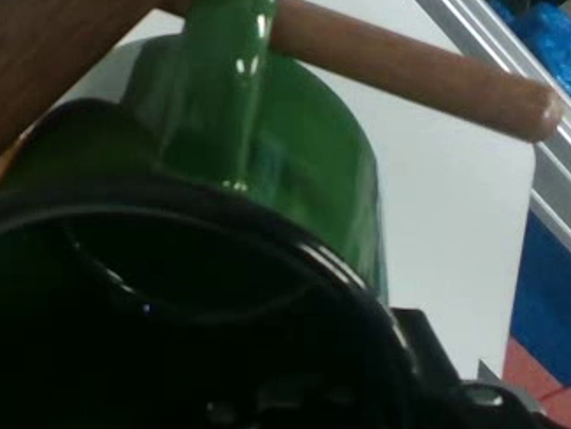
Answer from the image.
The spot at x=329, y=41 closer than the spot at x=383, y=371?
Answer:
No.
Find the depth of the spot at x=478, y=220. I need it in centimetres.
Answer:
About 53.5 centimetres.
Say the depth of the spot at x=505, y=334. I need it in centimetres.
Answer:
About 50.1 centimetres.
Can you tell me which is farther away, the spot at x=382, y=141 or the spot at x=211, y=424?
Answer:
The spot at x=382, y=141.
the depth at the spot at x=85, y=11? I need it in centimetres.
Answer:
About 17.7 centimetres.
